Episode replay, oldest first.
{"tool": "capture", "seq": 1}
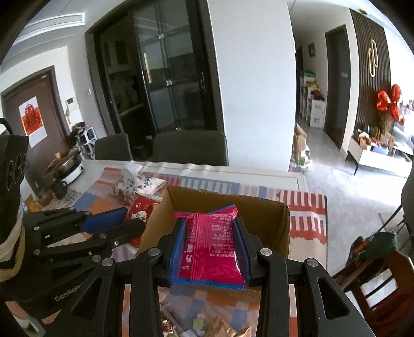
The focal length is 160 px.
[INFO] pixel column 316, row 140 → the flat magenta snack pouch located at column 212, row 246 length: 293.1 cm
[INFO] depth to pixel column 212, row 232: 11.6 cm
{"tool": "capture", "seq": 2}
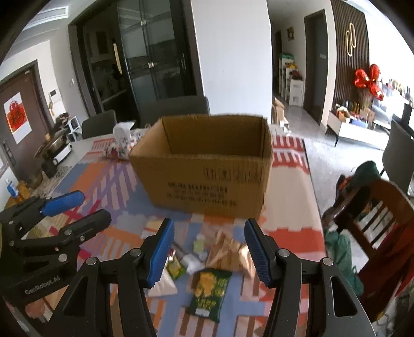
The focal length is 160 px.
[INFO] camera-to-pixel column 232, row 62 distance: 102.2 cm
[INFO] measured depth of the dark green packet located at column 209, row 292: 19.6 cm
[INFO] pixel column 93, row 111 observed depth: 154.1 cm
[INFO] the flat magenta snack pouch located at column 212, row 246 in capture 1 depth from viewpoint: 10.7 cm
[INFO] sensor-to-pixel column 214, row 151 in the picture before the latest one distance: 65.1 cm
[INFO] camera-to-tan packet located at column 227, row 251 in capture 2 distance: 22.4 cm
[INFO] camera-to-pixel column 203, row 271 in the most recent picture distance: 23.1 cm
